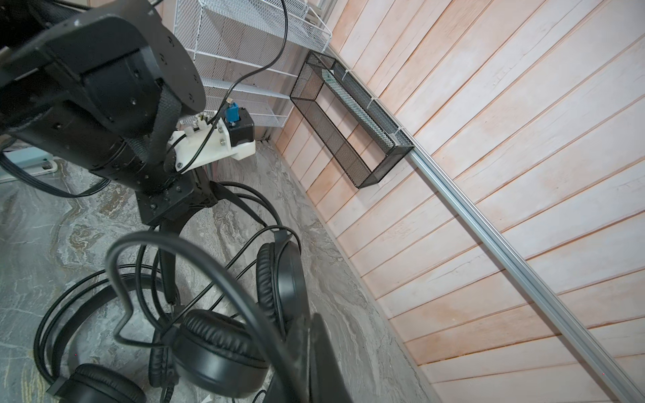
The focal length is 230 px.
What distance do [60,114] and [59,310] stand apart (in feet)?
1.300

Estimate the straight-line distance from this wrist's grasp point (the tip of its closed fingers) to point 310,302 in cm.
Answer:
54.5

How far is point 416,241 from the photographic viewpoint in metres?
0.625

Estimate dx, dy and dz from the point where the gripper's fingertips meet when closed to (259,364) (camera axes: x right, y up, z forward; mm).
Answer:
(-42, -94, 114)

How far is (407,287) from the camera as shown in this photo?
66.2 centimetres

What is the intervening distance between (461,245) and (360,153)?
1.144 feet

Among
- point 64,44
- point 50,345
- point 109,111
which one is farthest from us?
point 50,345

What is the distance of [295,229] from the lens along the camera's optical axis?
0.715 meters

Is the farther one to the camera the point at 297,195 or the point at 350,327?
the point at 297,195

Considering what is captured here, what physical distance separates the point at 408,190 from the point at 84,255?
734 millimetres

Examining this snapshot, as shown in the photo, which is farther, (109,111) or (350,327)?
(350,327)

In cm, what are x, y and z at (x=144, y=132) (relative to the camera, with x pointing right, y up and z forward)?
(-12.1, 4.5, 17.0)

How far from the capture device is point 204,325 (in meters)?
0.204

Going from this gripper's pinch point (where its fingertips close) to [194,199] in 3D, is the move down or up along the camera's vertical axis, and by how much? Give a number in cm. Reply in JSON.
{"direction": "up", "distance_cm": 4.8}

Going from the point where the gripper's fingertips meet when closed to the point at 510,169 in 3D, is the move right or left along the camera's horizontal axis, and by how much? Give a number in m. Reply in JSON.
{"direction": "right", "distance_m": 0.427}

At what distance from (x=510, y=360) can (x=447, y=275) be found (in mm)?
205

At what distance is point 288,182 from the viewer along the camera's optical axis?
82.5cm

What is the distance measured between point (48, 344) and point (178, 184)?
0.354 meters

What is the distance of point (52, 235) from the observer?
1.379 feet

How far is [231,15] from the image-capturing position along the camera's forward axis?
0.440 m

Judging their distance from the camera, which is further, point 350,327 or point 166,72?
point 350,327

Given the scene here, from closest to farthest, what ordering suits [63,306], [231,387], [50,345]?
[231,387], [50,345], [63,306]

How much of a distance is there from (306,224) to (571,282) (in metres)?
0.607

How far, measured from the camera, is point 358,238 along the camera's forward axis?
2.463ft

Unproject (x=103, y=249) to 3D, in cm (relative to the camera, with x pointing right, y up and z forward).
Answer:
(-40.0, -9.7, 44.7)

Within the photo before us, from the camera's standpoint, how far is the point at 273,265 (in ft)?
0.769

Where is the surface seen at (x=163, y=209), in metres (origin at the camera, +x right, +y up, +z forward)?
(-0.147, -0.011, 0.233)
